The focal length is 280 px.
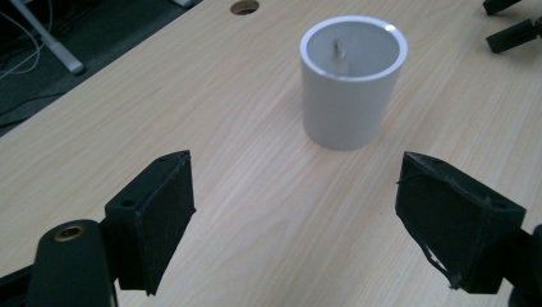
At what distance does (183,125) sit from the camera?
330mm

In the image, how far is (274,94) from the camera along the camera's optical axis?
342mm

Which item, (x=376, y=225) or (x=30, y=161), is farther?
(x=30, y=161)

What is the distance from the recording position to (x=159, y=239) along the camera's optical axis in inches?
2.93

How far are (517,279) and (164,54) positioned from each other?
0.45 m

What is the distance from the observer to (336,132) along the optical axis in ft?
0.86

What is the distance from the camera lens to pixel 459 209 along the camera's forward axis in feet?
0.24

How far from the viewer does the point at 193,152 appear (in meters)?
0.31

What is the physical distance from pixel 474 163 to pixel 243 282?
9.44 inches

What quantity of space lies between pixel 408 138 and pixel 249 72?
211 mm

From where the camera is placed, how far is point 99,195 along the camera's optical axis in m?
0.29

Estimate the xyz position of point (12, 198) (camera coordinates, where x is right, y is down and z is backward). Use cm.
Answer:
(-28.3, 4.9, -30.2)

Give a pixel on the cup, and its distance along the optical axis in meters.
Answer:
(348, 96), 0.222 meters

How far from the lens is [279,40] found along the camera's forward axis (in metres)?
0.40

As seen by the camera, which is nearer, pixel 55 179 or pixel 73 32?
pixel 55 179

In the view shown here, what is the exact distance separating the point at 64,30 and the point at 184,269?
2.10 metres

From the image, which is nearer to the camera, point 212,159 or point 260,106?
point 212,159

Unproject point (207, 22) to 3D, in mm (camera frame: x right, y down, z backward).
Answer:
(-103, -213, -449)
